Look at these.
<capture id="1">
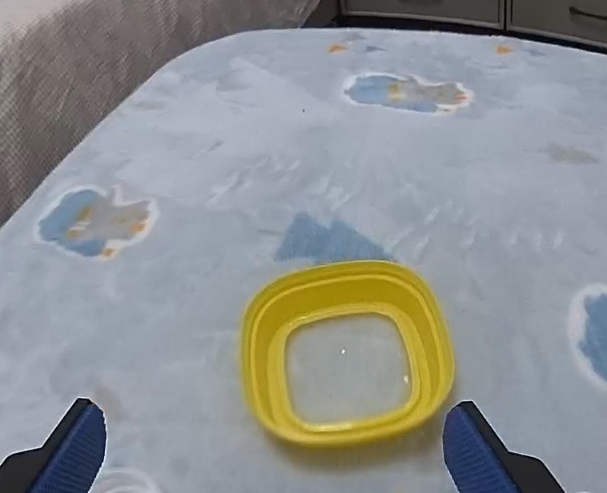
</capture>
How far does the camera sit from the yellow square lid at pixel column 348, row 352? 18.3 cm.
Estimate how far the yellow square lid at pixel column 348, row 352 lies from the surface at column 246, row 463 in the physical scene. They're about 5.6 cm apart.
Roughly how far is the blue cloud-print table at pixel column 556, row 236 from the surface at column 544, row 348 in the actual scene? It's about 6.3 cm.
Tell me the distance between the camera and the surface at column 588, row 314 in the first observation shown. 17.7 cm, roughly.
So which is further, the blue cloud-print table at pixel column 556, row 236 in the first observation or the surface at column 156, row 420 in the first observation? The blue cloud-print table at pixel column 556, row 236 in the first observation is further.
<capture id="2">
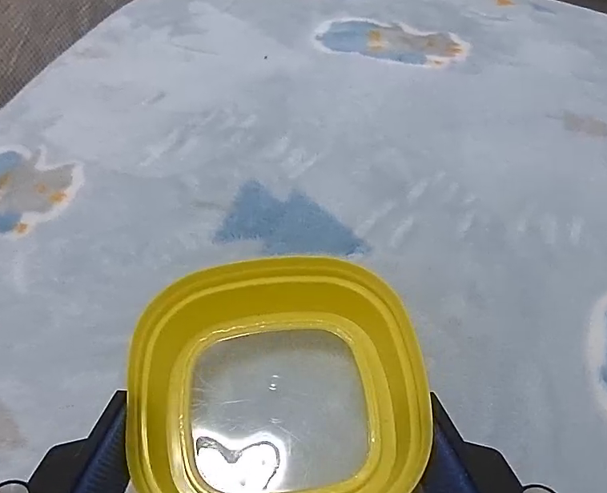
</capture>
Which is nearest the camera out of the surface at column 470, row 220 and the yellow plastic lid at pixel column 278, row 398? The yellow plastic lid at pixel column 278, row 398 is closer to the camera.
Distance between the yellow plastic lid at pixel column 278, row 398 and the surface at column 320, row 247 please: About 5.5 cm, straight-line.
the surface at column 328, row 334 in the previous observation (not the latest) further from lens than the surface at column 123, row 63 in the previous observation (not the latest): no
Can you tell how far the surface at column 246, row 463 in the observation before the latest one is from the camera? 15.6 cm from the camera.
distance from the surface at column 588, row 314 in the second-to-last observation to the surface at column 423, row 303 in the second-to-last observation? I get 7.3 cm.
